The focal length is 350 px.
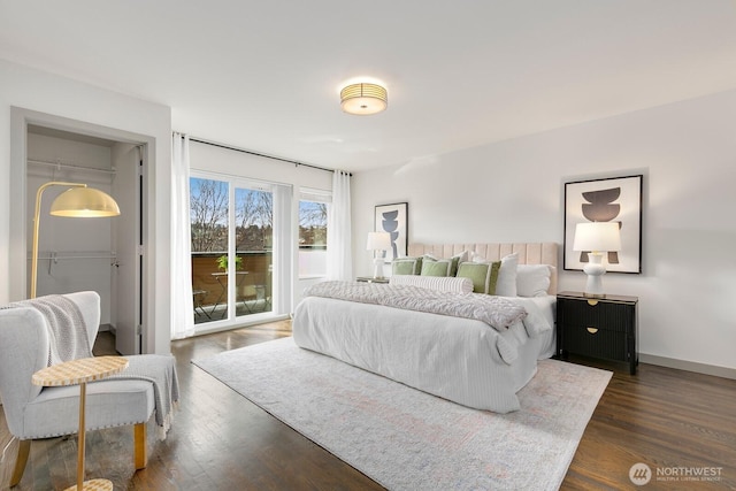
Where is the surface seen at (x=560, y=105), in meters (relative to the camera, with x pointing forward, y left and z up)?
(3.45, -1.88, 1.37)

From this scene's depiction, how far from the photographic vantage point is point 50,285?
4289mm

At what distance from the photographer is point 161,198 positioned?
349 cm

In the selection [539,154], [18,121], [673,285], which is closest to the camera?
[18,121]

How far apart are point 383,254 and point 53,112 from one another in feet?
14.3

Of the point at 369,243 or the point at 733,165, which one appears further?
the point at 369,243

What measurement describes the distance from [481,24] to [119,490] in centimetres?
323

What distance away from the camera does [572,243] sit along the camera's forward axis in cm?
399

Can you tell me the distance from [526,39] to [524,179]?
2.28 metres

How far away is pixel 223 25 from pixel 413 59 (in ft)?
4.30

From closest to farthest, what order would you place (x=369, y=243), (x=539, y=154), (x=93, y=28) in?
1. (x=93, y=28)
2. (x=539, y=154)
3. (x=369, y=243)

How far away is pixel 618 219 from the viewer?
3.69 meters

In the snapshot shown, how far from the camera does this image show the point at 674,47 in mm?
2455

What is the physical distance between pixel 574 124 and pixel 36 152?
6210 mm

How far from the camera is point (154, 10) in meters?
2.10

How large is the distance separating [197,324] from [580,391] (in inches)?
175

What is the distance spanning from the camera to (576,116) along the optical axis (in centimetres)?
376

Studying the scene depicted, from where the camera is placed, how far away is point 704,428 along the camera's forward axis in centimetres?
228

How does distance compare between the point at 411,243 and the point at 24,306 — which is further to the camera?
the point at 411,243

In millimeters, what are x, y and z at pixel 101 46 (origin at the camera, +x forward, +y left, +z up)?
(2486, 1874, 1400)

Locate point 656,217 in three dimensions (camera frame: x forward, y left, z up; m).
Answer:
(3.49, -2.85, 0.27)

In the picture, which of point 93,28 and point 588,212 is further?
point 588,212

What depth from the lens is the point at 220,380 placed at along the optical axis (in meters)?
3.08
